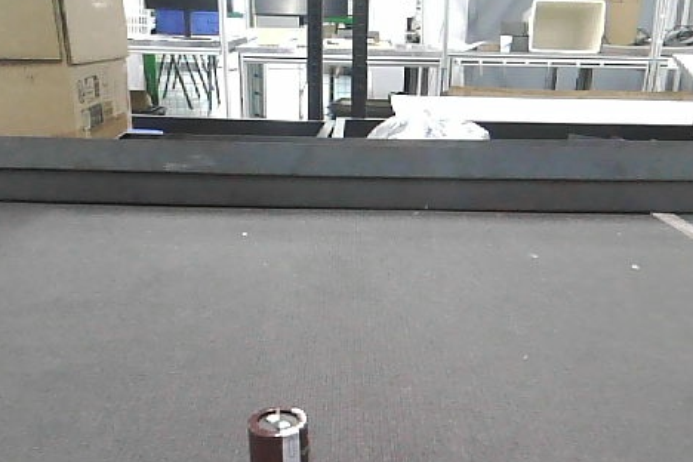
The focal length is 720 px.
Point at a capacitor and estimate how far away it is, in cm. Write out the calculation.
Position in the image: (277, 450)
Edges: (249, 456), (308, 453)
Apparent size = sqrt((308 - 249)**2 + (456 - 453)**2) = 59 px
Actual size ~ 2.9 cm
Depth = focal length * actual size / apparent size = 720 * 2.9 / 59 = 35.4 cm
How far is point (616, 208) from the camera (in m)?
0.898
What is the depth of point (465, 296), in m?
0.630
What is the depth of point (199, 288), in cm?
64.0
